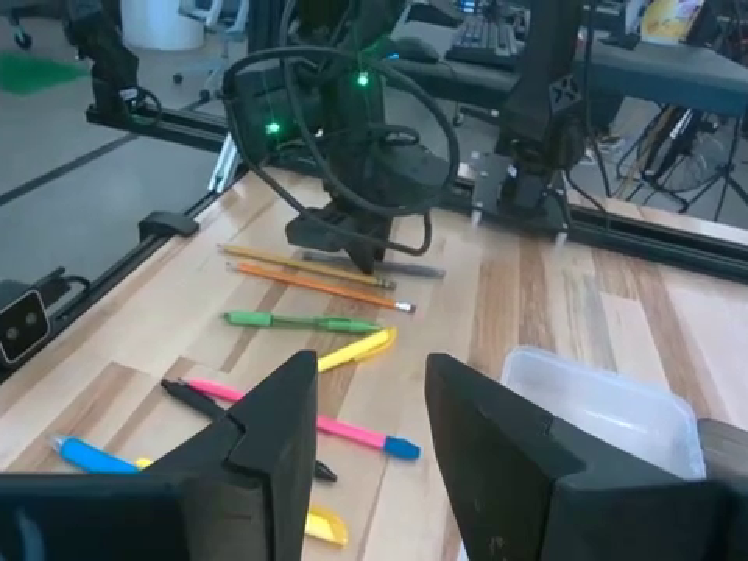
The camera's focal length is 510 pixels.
> Please say which is farther from the gripper's fingertips: the black pen at column 176, row 388 or the green pen at column 239, row 318.
green pen
> Should the robot shift its gripper right or left to make more space between the gripper and the pink highlighter at column 402, row 449?
left
> Picture-wise, does getting the pink highlighter at column 402, row 449 to the green pen at column 239, row 318 require moving it down or up?
up
